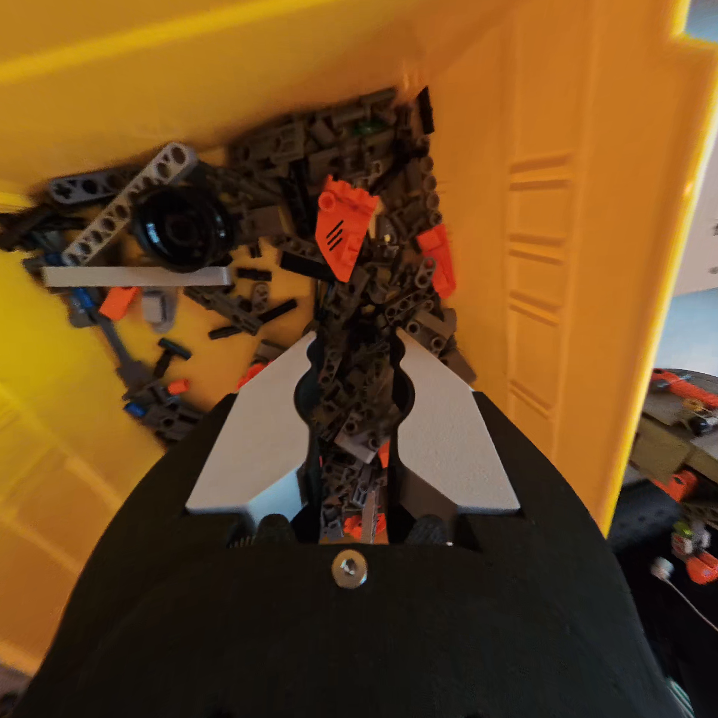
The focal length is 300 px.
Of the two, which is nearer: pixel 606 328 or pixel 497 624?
pixel 497 624

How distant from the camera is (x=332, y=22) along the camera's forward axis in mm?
69

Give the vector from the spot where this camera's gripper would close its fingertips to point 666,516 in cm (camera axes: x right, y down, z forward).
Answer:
(32.8, 18.2, 16.9)

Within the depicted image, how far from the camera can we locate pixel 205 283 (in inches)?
5.12

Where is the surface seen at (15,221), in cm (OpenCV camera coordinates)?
(-13.1, -5.3, 11.5)

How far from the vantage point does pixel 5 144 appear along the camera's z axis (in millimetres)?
78

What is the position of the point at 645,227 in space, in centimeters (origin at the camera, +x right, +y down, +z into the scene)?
(7.2, -3.3, 7.6)

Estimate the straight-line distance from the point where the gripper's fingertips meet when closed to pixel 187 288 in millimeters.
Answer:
82

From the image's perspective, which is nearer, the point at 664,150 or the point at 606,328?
the point at 664,150

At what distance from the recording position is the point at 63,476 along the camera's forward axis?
11.6cm

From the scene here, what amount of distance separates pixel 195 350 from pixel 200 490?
0.11 m

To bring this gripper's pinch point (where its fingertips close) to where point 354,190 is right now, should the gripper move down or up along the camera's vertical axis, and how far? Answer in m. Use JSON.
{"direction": "up", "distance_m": 0.056}

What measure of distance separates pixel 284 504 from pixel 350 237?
11.2 cm

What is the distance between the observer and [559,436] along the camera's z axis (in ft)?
0.43

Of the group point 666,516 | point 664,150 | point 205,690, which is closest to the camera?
point 205,690

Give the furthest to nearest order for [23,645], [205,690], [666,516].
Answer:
[666,516] → [23,645] → [205,690]

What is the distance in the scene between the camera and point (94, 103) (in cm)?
7.2

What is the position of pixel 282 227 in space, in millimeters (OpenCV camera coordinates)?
(-33, -58, 132)

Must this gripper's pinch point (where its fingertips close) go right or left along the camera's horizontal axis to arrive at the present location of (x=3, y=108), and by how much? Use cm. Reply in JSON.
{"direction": "left", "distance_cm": 7.6}

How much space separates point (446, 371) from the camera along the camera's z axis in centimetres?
10.2

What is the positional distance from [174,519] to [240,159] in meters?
0.12

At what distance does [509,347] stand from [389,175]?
0.10 metres

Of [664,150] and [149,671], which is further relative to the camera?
[664,150]

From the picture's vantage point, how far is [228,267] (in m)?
0.14

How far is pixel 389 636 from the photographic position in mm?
43

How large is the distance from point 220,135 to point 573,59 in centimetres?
11.1

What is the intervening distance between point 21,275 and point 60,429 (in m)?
0.06
